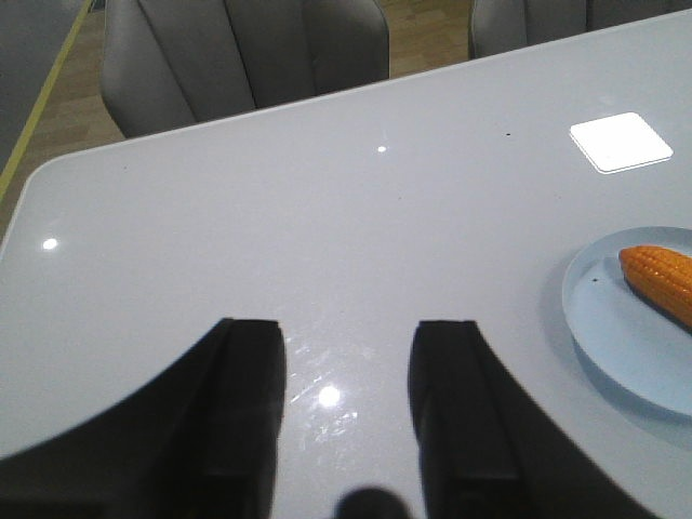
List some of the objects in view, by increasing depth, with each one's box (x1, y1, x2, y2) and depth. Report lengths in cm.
light blue plate: [562, 227, 692, 415]; 43.1 cm
orange corn cob: [620, 245, 692, 328]; 44.0 cm
gray chair: [101, 0, 389, 137]; 95.1 cm

